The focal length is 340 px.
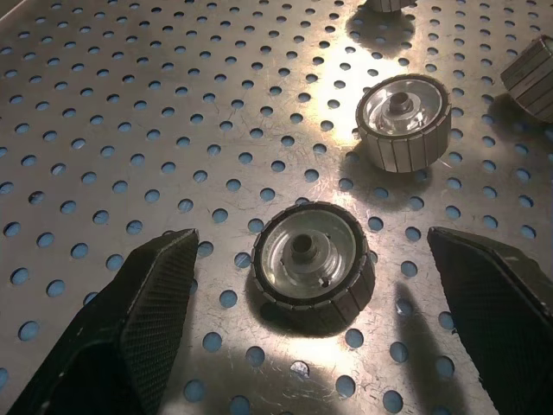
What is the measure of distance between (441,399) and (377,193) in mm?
76

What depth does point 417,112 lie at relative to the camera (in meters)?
0.129

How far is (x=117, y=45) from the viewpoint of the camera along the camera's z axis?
7.48 inches

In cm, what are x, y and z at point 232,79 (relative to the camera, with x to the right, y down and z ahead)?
(-2.2, -6.9, 17.6)

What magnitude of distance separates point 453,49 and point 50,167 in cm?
21.8

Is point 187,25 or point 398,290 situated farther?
point 187,25

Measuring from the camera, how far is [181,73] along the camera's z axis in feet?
0.585

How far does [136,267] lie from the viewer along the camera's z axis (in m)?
0.076

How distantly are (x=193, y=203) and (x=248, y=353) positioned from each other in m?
0.061

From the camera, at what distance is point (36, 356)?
10.8 centimetres

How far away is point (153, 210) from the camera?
0.446ft

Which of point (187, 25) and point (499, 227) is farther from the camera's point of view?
point (187, 25)

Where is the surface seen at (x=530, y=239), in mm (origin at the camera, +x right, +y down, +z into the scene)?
(100, 11, 131)

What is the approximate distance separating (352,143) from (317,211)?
5.5 centimetres

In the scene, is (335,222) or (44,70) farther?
(44,70)

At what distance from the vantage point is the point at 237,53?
18.7cm

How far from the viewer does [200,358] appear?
0.108m

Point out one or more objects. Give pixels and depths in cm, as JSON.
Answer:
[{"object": "roller", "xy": [311, 262], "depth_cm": 10.3}]
